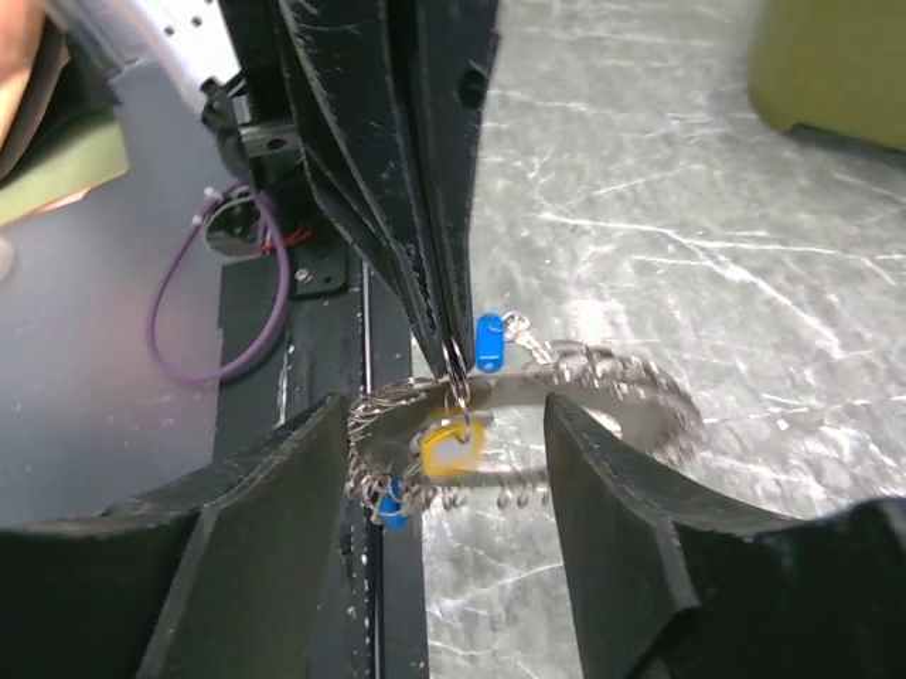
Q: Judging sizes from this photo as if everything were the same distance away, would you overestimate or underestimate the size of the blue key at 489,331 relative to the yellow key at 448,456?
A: Underestimate
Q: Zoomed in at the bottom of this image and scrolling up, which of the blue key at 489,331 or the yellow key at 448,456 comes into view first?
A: The yellow key
